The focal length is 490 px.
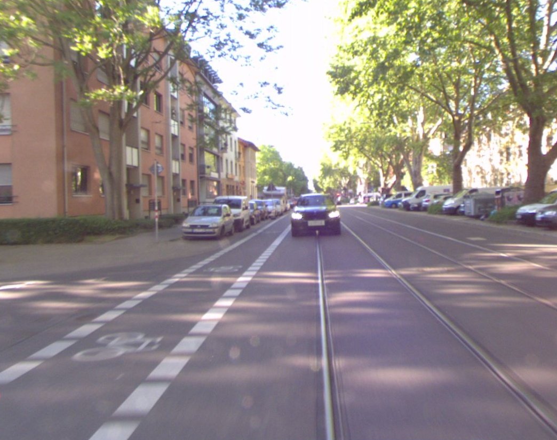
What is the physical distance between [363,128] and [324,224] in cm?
4094

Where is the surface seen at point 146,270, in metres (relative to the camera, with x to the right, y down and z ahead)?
(-3.17, 1.23, 12.29)

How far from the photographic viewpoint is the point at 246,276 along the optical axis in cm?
1053

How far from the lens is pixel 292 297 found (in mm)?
8091

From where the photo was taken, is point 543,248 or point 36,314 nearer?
point 36,314

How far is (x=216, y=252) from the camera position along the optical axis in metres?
16.3

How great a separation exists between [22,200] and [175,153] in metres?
17.2

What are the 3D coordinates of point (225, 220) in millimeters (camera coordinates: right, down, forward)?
(-2094, -41, 20257)

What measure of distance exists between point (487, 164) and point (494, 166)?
90.2 inches

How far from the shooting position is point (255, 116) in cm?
2576

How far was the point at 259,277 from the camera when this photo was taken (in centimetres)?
1033

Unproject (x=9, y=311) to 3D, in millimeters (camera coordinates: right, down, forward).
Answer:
(-4190, 1427, 8085)

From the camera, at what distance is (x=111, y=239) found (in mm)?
19207

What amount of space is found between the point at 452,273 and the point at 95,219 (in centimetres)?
1531

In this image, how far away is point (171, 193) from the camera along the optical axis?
35627mm

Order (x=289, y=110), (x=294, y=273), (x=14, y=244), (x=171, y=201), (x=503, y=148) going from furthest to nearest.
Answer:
(x=503, y=148), (x=171, y=201), (x=289, y=110), (x=14, y=244), (x=294, y=273)

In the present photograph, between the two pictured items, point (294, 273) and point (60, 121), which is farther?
point (60, 121)

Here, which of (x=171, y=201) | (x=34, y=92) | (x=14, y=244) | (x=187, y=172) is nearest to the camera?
(x=14, y=244)

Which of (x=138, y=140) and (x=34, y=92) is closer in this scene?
(x=34, y=92)

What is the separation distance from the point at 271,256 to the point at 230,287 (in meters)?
4.64

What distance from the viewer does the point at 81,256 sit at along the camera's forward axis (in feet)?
50.4

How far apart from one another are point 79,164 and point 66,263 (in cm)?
954

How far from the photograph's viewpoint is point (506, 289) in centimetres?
778
